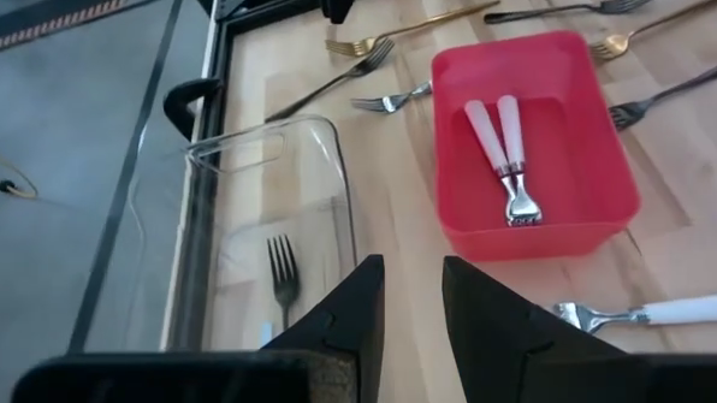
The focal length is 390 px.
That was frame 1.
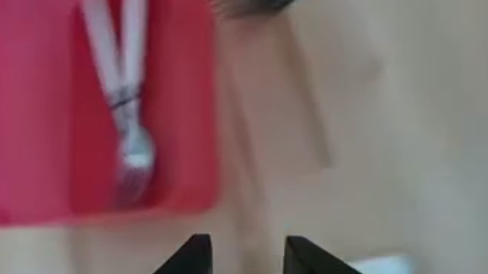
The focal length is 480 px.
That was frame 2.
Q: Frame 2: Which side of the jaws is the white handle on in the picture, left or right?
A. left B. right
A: A.
